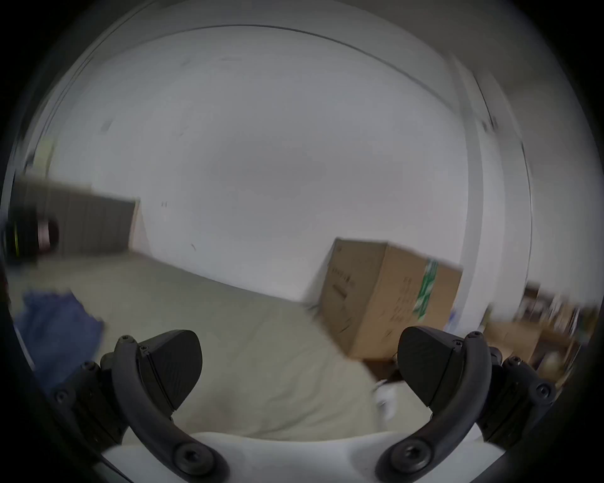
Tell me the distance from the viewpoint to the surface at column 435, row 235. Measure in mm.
Around 1306 mm.

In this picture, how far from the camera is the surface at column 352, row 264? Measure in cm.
Its depth is about 85.5 cm.

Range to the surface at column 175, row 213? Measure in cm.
105.2 cm.

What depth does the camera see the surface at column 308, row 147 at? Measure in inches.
Somewhere near 45.1 in.

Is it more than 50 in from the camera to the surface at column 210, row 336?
no

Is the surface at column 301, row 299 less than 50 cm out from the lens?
no

